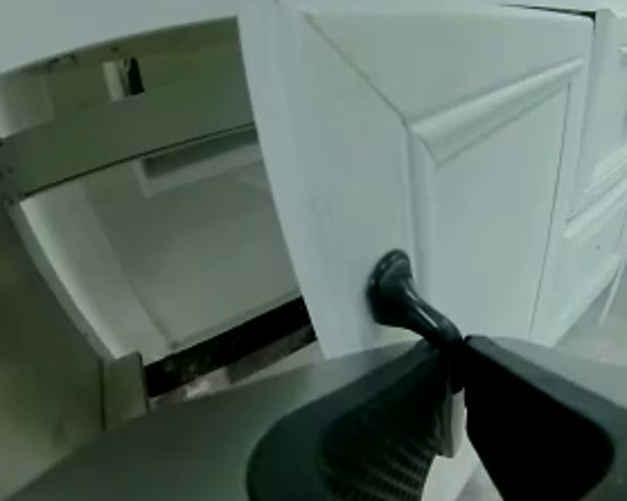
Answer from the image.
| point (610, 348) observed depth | 561 millimeters. |
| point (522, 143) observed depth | 181 millimeters. |
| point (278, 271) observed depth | 767 millimeters. |
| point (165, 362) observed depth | 767 millimeters. |
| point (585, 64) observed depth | 184 millimeters. |
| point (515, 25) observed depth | 135 millimeters. |
